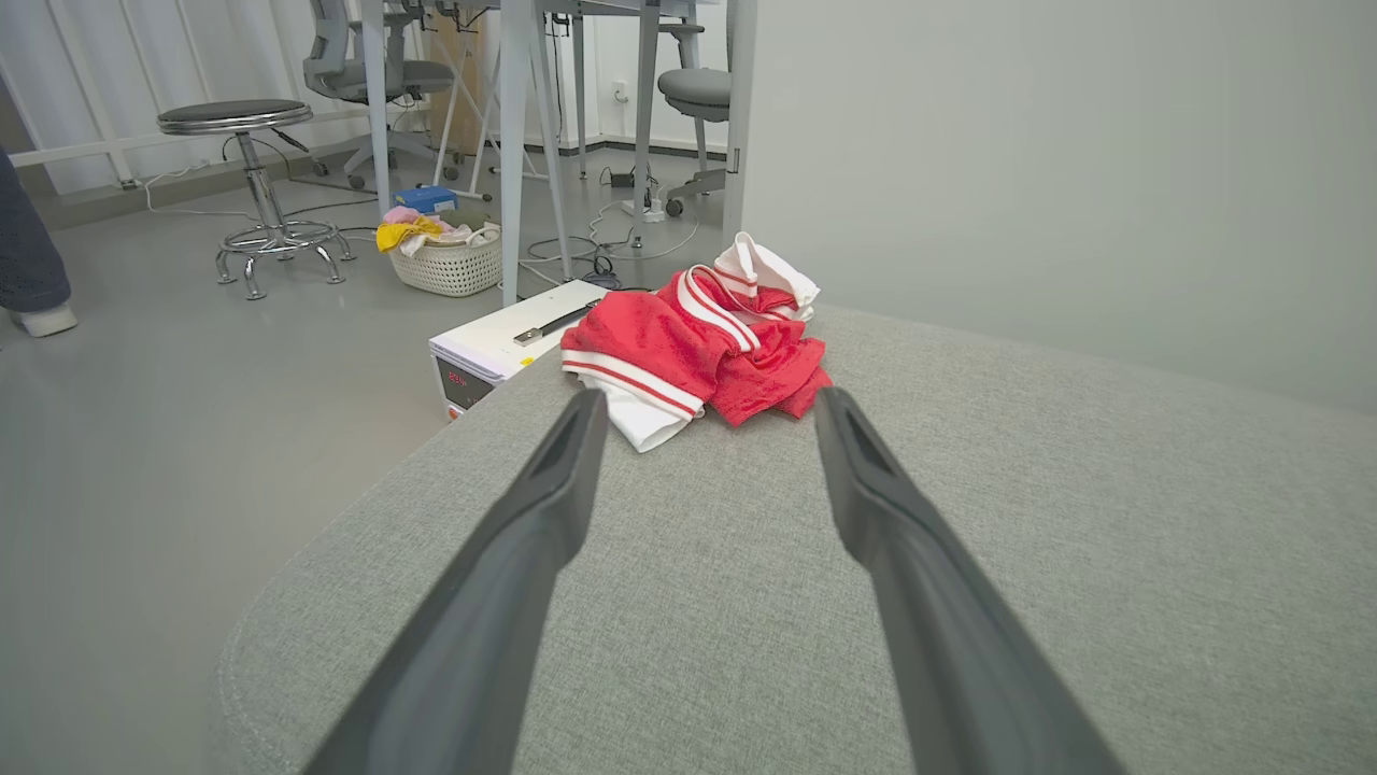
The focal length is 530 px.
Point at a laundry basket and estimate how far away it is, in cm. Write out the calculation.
Position in the image: (452, 270)
Opposite edges: (445, 244), (458, 297)
Size in the image = √((458 - 445)² + (297 - 244)²) = 55 px
Real size ≈ 13.3 cm
Depth = focal length · real size / size in the image = 530 · 13.3 / 55 = 128.2 cm
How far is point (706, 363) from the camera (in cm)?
33.2
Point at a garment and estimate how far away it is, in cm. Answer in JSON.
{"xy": [691, 346], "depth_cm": 34.0}
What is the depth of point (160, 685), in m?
0.560
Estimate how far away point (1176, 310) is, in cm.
59.5
